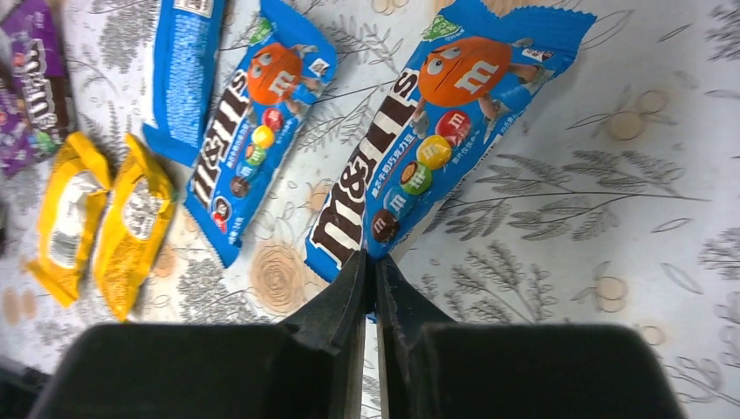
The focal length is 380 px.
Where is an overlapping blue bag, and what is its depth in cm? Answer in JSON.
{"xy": [181, 63], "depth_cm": 21.4}
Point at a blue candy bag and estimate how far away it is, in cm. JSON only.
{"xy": [284, 73], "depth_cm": 17.6}
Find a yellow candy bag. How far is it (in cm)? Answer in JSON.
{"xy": [78, 188], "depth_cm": 26.5}
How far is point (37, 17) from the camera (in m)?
0.299
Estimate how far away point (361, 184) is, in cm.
14.2
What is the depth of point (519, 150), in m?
0.152
